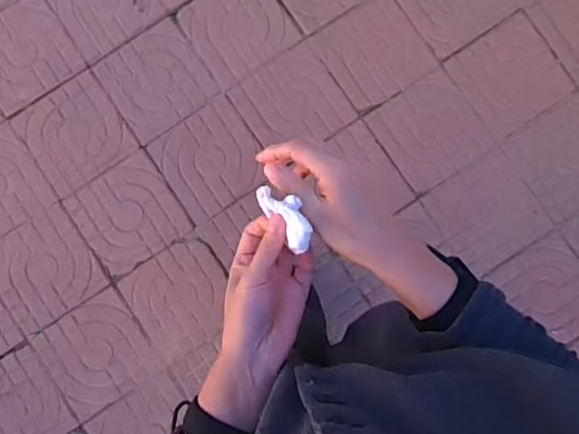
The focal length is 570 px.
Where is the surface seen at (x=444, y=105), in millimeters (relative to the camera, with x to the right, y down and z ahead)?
(398, -286, 1461)

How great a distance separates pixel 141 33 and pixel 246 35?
11.06 inches

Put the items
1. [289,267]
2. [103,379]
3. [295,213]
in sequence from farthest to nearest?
[103,379] > [289,267] > [295,213]

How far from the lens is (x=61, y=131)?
1.49 m

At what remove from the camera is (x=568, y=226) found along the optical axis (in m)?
1.41

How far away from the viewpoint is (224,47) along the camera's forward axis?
4.884 ft

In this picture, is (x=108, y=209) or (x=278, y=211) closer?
(x=278, y=211)

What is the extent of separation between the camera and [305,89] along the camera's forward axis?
1470 millimetres

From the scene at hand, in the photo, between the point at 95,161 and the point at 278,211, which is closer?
the point at 278,211

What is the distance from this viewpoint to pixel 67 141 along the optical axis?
4.872 feet

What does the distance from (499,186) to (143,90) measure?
951 millimetres

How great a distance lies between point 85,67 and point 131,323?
0.69 metres

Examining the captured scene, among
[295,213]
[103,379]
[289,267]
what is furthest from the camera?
[103,379]

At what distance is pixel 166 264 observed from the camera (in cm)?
144.0

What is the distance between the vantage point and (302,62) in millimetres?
1478

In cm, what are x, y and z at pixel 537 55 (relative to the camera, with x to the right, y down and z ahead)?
(63.9, -41.6, 146.1)

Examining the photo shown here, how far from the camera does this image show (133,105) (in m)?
1.49

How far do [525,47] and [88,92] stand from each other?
1148 mm

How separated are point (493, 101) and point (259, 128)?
0.61 metres

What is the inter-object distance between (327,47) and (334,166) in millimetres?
1122

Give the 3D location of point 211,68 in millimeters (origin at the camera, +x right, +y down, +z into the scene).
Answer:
(-205, -390, 1486)

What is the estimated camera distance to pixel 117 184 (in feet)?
4.82

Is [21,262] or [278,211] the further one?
[21,262]
